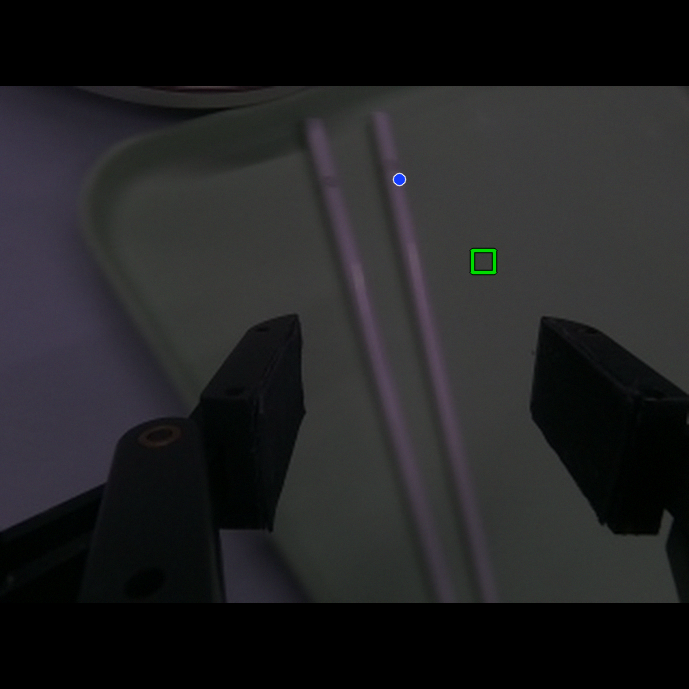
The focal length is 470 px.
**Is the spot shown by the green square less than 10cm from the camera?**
No

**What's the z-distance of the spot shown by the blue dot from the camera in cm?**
Roughly 20.0cm

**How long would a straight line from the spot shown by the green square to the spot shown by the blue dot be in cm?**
Roughly 5.0cm

